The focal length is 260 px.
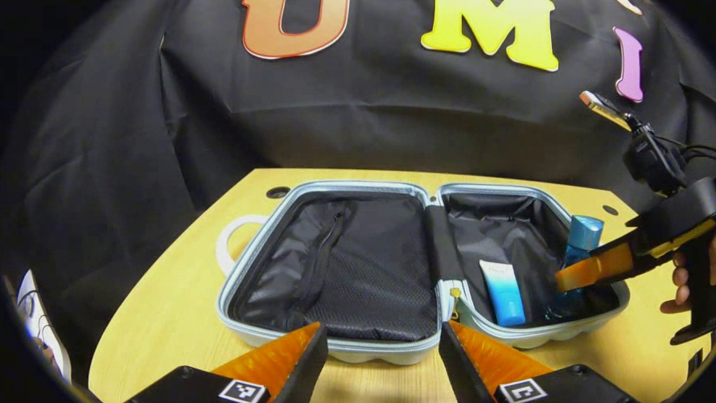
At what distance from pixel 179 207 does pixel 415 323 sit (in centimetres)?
77.3

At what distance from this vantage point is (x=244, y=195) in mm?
535

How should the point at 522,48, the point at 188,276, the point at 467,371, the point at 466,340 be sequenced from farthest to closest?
the point at 522,48 > the point at 188,276 > the point at 466,340 > the point at 467,371

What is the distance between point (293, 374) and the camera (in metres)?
0.08

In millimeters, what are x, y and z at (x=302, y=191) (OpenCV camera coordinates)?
(-89, -18, 408)

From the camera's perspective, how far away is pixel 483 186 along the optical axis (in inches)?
15.93

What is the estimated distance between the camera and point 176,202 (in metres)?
0.65

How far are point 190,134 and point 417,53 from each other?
0.65m

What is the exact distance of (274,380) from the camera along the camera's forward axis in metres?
0.07

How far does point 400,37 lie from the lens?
460 millimetres

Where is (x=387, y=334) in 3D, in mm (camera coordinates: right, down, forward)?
(22, 123, 184)

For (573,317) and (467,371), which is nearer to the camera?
(467,371)

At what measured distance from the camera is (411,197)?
0.40m

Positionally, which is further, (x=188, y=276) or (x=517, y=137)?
(x=517, y=137)

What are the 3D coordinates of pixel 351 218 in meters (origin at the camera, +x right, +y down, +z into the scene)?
(-0.010, 0.027, 0.371)

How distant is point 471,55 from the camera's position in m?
0.45

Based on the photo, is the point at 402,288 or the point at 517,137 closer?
the point at 402,288

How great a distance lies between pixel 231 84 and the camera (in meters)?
0.56

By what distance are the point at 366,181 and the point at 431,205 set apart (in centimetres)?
12.2

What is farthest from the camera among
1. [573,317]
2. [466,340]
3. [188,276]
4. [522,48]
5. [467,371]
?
[522,48]

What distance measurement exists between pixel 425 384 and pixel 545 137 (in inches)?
26.05

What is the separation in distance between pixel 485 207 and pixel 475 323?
0.955ft

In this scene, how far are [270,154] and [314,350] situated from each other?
2.069ft
